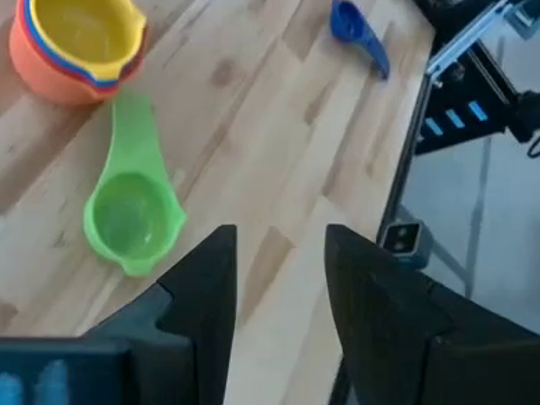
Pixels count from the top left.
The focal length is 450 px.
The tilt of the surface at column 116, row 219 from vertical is 86°.
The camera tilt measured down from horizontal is 48°.
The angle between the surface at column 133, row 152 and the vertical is 70°.
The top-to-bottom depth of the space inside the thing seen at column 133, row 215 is 0.8 in.
